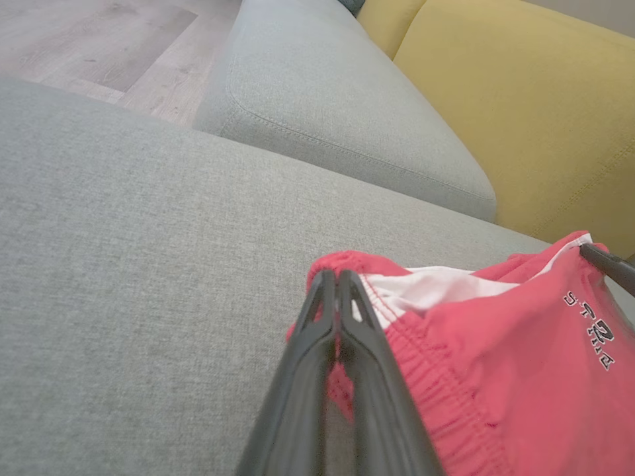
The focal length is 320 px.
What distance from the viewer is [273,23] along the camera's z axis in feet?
2.599

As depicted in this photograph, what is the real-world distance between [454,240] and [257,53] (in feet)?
1.635

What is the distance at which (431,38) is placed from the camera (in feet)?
3.693

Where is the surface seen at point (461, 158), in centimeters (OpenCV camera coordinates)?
(28.2, -15.7, 62.5)

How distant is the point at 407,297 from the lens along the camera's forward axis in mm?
117

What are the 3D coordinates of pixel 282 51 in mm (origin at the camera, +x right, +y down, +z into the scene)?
(-65, -353, 628)

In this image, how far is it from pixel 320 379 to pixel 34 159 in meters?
0.227

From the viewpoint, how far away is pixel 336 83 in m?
0.590

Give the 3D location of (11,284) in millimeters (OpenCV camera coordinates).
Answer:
(-129, 20, 138)

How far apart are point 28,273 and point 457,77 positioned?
1.062 meters

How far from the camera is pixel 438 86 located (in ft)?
3.292

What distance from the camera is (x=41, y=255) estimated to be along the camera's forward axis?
15.2 centimetres

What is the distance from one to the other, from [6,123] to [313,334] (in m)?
0.262

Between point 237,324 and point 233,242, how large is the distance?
0.058 m

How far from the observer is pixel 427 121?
0.678 meters

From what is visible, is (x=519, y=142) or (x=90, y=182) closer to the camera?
(x=90, y=182)

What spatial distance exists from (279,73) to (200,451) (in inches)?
21.57

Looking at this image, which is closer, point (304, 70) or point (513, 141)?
point (304, 70)

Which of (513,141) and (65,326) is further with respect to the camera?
(513,141)

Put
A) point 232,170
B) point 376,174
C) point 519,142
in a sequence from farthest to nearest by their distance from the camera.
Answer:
point 519,142 > point 376,174 > point 232,170

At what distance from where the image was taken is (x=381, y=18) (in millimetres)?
1600

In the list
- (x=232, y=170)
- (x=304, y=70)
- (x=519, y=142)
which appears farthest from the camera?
(x=519, y=142)

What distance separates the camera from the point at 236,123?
0.458 m
